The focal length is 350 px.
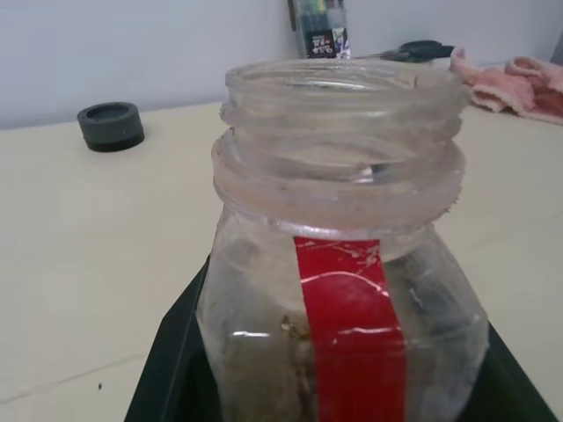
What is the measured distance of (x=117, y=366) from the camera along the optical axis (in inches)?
7.38

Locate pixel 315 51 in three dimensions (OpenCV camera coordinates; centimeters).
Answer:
(4.4, -23.0, 49.4)

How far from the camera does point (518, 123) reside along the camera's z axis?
18.55 inches

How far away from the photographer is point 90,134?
39.2cm

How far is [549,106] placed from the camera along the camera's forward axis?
475 millimetres

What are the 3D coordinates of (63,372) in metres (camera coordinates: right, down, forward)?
(-0.119, 0.087, 0.185)

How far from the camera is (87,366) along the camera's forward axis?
0.615 feet

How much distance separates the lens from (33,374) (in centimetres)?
18.4

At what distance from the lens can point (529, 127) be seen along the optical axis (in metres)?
0.462

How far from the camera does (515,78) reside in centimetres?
51.9

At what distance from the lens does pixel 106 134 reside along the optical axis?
39.2 centimetres
